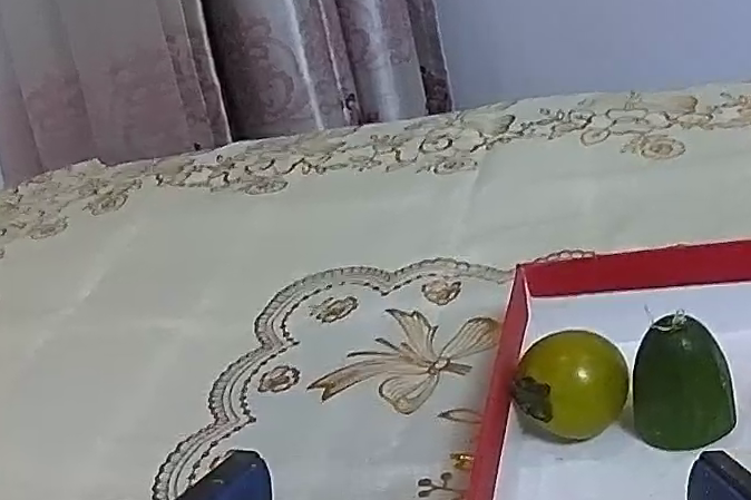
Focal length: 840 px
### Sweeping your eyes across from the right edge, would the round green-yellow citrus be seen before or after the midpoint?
Before

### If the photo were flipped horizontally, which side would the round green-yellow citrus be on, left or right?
Left

